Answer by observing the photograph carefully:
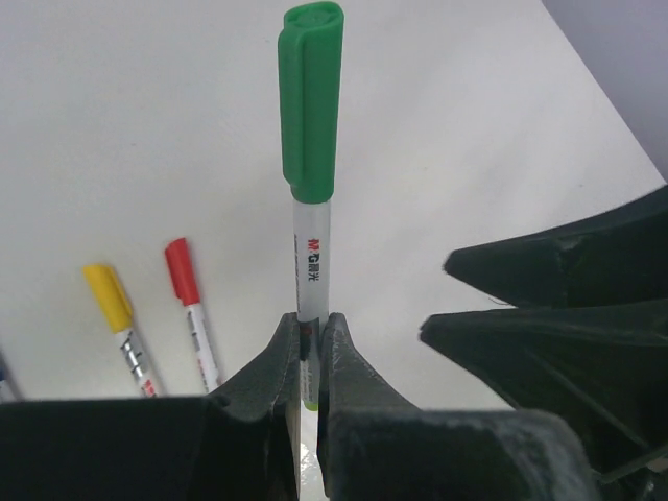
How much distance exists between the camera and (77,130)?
9.70 inches

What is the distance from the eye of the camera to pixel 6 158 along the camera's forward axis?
229 millimetres

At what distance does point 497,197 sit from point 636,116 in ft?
0.982

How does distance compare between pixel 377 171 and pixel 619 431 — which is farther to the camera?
pixel 377 171

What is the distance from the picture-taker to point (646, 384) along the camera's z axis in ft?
0.411

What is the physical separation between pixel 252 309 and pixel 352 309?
73 millimetres

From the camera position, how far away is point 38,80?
243 millimetres

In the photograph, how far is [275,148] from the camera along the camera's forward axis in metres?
0.297

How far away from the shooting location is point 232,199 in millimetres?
277

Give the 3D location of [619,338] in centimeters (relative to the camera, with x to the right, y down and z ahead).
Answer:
(8.5, 2.6, 12.2)

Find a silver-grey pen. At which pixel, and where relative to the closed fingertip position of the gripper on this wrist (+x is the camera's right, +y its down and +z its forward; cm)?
(314, 245), offset (0.2, -2.7, -4.1)

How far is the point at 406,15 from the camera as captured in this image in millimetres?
375

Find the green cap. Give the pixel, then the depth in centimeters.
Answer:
(310, 93), 8.0 centimeters

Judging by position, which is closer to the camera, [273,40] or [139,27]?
[139,27]

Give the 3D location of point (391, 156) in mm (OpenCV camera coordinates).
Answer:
(44, -81, 338)

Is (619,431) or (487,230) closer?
(619,431)

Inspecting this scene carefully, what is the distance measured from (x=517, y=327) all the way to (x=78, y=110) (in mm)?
273

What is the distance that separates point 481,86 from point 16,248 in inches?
15.74

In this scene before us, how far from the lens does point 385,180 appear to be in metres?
0.331
